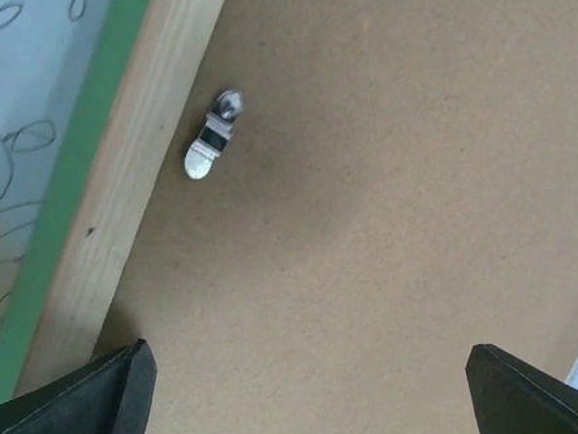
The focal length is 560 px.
the brown board at (481, 97) along-axis offset from fingertips ... 0.098 m
the brown board at (481, 97) offset left or right of the gripper ... Right by 0.061 m
